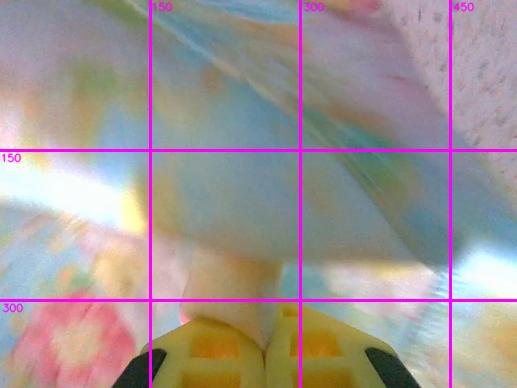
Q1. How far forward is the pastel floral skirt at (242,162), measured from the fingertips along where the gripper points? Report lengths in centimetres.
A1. 6.4 cm

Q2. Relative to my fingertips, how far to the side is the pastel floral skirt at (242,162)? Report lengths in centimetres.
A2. left 0.9 cm

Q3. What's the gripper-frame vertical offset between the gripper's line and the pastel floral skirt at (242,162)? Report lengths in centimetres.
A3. up 2.4 cm

